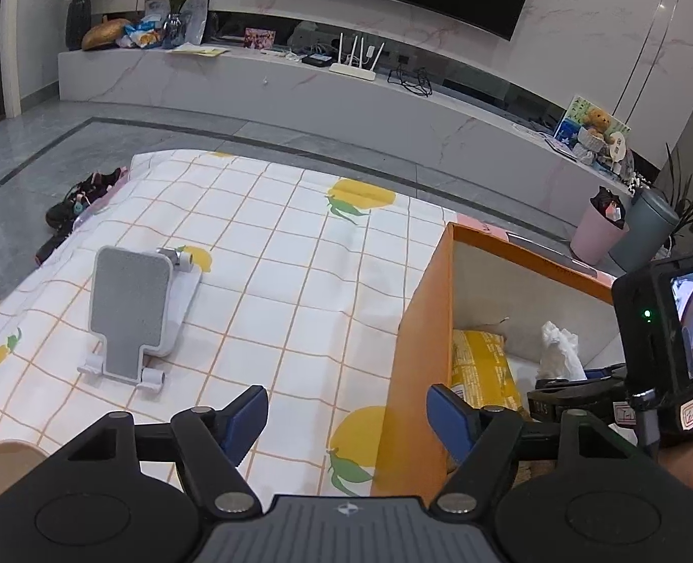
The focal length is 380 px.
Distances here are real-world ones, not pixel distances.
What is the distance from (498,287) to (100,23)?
235.8cm

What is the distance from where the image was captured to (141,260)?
24.8 centimetres

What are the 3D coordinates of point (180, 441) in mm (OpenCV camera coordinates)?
(-39, 37, 78)

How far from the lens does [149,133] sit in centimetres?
139.4

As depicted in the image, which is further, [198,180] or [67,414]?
[198,180]

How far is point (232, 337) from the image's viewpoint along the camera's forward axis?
0.952ft

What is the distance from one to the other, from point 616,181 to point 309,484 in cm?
195.4

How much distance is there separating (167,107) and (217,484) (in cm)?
197.0

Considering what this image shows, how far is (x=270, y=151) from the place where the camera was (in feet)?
4.67

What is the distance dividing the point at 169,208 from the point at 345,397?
28.5cm

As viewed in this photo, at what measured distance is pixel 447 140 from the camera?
1.52m

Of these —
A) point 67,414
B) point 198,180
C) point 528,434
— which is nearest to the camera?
point 528,434

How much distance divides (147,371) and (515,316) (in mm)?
305

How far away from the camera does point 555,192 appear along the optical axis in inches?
61.31

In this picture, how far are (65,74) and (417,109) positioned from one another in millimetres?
1936

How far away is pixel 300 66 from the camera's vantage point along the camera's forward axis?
141.5cm

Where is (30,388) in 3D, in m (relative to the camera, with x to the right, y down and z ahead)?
(-0.245, 0.078, 0.209)

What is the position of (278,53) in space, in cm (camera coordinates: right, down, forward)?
(-31.2, -106.1, 151.4)

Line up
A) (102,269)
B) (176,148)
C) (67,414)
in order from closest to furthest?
(67,414) < (102,269) < (176,148)

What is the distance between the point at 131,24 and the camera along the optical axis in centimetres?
140.4

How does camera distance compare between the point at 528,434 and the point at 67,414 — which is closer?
the point at 528,434

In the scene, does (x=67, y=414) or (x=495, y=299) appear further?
(x=495, y=299)

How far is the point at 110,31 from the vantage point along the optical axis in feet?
4.45
